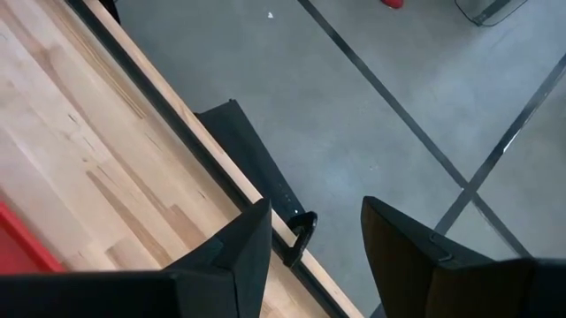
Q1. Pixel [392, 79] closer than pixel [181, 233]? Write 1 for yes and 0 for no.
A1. 0

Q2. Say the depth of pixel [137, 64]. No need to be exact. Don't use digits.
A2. Nineteen inches

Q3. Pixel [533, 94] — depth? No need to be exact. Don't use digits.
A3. Ninety-one inches

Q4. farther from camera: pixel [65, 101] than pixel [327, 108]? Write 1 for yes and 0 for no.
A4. 0

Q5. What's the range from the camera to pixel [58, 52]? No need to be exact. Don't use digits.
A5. Eighteen inches

